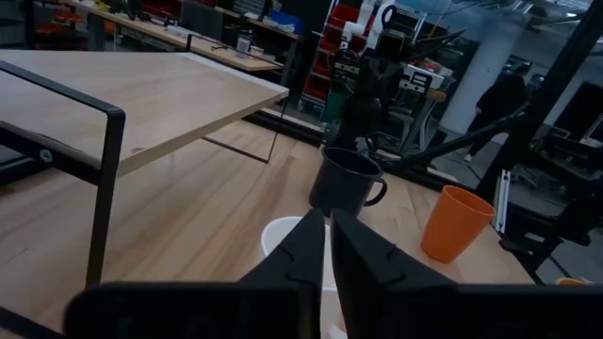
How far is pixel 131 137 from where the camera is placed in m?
0.209

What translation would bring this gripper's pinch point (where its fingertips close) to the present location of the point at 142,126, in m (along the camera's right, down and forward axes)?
(-0.131, -0.054, 0.118)

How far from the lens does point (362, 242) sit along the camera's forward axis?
0.257ft

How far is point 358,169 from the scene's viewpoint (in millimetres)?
515

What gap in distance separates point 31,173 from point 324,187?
37.9cm

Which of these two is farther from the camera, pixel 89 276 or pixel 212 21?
pixel 212 21

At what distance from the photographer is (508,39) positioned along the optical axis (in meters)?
3.655

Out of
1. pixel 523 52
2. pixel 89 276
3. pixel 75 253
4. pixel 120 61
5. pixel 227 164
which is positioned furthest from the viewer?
pixel 523 52

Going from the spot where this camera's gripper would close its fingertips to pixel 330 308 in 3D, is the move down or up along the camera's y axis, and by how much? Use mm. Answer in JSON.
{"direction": "down", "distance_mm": 87}

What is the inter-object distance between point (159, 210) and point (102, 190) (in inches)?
8.29

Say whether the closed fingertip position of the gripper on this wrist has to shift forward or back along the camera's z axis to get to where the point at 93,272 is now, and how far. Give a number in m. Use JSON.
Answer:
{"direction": "forward", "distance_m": 0.092}

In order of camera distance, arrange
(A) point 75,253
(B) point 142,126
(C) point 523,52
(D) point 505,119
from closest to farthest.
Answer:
(B) point 142,126
(A) point 75,253
(D) point 505,119
(C) point 523,52

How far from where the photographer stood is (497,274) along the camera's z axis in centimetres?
48.7

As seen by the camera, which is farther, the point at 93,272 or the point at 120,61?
the point at 120,61

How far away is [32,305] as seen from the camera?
0.766 feet

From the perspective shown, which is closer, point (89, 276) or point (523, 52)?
point (89, 276)

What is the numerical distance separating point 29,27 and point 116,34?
3.638 ft

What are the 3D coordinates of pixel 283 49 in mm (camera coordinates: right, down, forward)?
(-260, -1557, 3844)

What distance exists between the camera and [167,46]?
229.8 centimetres

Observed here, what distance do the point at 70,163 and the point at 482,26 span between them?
15.059ft

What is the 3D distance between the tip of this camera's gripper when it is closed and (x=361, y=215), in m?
0.433

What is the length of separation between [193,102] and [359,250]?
0.284 meters

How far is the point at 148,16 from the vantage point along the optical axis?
2.671 m

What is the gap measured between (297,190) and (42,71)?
1.209 feet

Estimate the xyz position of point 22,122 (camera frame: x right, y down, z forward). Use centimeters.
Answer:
(-17.0, -3.0, 18.2)

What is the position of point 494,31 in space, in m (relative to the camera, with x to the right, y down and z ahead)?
(2.325, -1.723, 3.683)

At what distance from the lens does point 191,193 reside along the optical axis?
1.404 feet
